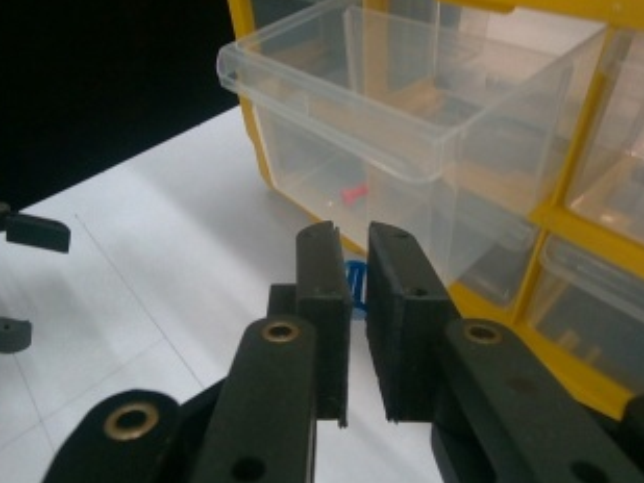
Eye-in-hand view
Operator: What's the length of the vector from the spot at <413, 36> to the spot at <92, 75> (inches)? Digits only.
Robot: 43
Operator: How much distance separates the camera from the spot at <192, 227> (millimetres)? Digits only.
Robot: 417
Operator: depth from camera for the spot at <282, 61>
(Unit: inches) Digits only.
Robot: 8
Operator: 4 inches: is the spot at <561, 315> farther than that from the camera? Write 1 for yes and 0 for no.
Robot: 1
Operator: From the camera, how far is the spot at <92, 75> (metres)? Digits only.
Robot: 1.07
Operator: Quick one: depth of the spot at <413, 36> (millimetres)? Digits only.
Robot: 207
